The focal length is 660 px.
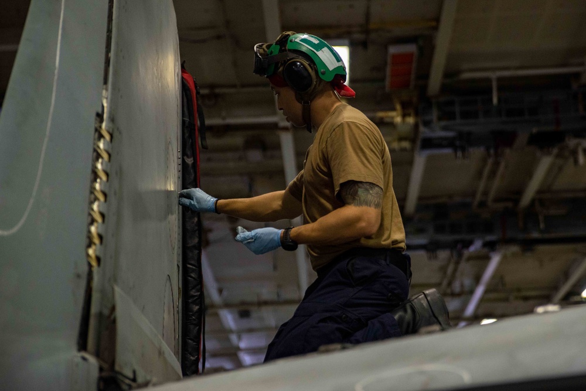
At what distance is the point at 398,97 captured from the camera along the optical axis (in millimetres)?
8352

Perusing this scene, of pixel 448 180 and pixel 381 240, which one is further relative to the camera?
pixel 448 180

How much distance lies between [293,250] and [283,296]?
33.6ft

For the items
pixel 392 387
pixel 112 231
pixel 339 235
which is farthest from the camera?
pixel 339 235

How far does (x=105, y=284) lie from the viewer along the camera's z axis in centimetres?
164

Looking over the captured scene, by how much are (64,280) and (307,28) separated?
622 centimetres

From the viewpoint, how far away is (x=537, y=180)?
378 inches

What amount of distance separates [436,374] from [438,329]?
394 millimetres

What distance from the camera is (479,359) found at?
123 cm

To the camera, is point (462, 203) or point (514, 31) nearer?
point (514, 31)

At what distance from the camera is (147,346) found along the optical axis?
191cm

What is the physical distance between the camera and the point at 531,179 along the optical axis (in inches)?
380

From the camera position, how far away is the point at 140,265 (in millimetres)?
1979

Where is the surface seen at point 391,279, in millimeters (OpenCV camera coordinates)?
(370, 318, 2480)

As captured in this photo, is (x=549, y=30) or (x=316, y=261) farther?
(x=549, y=30)

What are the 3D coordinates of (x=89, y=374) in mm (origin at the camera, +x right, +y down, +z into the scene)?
(-470, 413, 1521)

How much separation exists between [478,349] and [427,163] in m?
8.57

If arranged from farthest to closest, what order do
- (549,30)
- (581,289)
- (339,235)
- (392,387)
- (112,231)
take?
1. (581,289)
2. (549,30)
3. (339,235)
4. (112,231)
5. (392,387)

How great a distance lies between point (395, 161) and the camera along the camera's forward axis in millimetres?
9672

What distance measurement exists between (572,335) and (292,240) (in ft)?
4.71

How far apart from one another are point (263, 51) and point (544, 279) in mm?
11027

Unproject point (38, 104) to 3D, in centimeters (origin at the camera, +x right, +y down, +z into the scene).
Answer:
(-64, -23, 166)

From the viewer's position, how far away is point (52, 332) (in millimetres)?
1492
